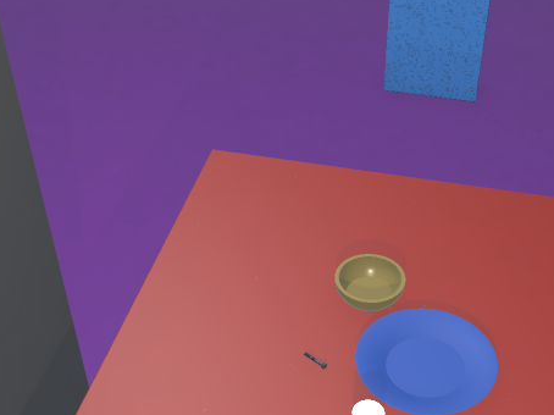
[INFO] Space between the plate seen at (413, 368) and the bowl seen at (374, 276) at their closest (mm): 10 mm
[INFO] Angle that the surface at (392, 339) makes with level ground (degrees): 25°
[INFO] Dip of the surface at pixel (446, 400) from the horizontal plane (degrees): 22°
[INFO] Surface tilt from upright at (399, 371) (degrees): 90°
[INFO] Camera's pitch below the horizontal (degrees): 39°
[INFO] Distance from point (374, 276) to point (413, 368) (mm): 144 mm
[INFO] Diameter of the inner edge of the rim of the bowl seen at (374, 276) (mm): 72 mm
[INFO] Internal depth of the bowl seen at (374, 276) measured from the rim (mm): 24 mm
